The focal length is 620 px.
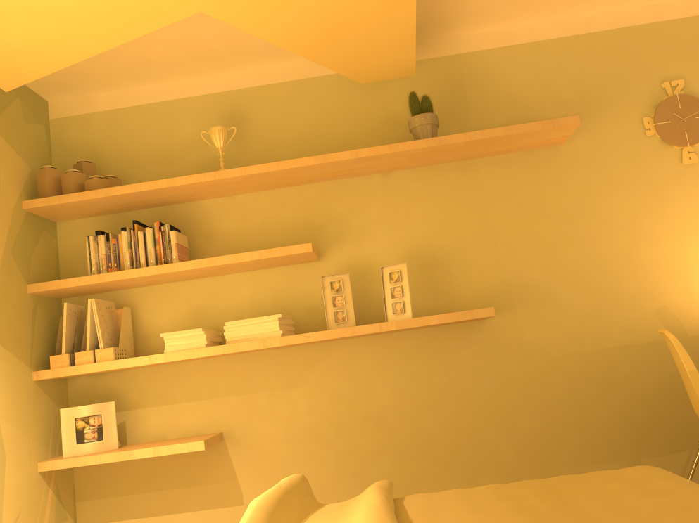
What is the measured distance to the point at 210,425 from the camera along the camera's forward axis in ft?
9.91

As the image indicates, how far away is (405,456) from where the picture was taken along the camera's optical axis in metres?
2.94

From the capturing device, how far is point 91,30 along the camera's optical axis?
2301 millimetres

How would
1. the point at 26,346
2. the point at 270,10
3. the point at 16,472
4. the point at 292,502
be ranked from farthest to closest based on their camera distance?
1. the point at 26,346
2. the point at 16,472
3. the point at 270,10
4. the point at 292,502

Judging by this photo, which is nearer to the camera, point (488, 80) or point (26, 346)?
point (26, 346)

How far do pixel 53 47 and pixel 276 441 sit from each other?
1950 mm

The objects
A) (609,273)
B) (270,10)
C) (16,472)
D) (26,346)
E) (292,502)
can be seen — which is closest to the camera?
(292,502)

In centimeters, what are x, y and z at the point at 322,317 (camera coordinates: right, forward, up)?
(-13, 306, -27)

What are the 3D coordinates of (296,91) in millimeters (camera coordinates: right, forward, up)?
(-278, 3242, 882)

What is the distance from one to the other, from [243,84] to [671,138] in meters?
2.17

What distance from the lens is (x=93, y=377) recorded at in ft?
10.1

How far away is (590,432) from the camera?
2.90m

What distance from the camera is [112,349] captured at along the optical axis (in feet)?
9.28

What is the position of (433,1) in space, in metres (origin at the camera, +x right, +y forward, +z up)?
(0.39, 2.88, 1.20)

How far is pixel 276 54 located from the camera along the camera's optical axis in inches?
125

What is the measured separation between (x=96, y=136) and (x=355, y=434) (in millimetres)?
2037

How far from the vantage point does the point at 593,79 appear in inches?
124

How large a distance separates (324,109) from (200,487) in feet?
6.47

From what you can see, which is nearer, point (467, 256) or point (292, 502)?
point (292, 502)

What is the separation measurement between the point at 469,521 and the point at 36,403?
2165 mm

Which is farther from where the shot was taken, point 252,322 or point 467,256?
point 467,256

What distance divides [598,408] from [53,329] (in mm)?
2636

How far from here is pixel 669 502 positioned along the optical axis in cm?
140
